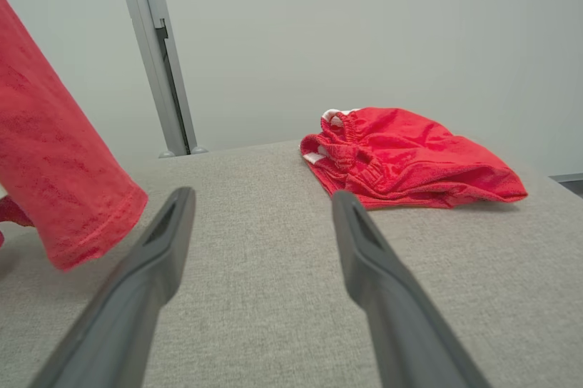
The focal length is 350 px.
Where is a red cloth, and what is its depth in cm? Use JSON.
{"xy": [374, 167], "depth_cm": 29.7}
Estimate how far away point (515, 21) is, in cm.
63.3
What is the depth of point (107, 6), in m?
0.589
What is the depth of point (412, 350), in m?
0.062
